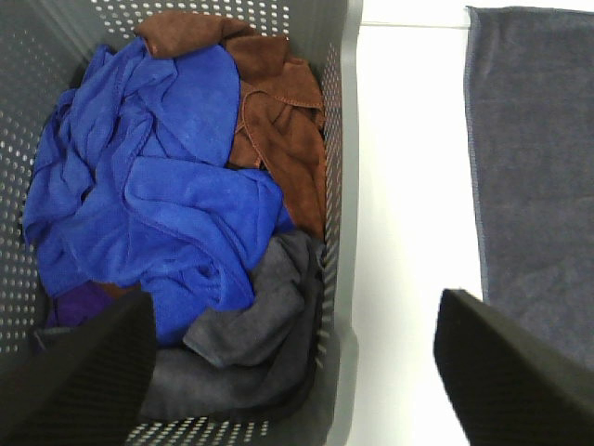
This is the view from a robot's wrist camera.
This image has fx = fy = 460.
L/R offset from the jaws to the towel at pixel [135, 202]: 130 mm to the left
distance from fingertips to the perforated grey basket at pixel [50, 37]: 392 mm
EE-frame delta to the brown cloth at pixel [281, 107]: 8 mm to the left / 4 mm up / 333 mm forward
